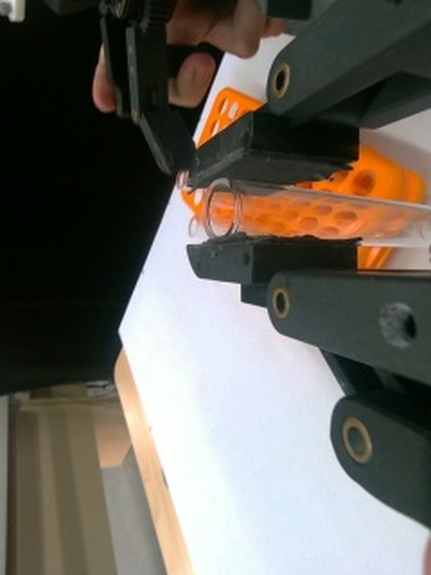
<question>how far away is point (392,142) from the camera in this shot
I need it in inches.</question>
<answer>11 inches</answer>
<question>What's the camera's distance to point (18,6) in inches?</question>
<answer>7 inches</answer>
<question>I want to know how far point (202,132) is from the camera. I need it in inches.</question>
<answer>17 inches</answer>
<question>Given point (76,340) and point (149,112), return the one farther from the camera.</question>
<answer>Point (76,340)</answer>
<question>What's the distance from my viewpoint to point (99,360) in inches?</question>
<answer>60 inches</answer>
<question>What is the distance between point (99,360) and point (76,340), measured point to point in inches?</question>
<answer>5 inches</answer>
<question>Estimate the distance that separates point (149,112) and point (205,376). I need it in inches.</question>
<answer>12 inches</answer>
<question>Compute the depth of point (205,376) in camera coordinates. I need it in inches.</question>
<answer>17 inches</answer>
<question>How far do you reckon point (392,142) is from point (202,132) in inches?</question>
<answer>9 inches</answer>
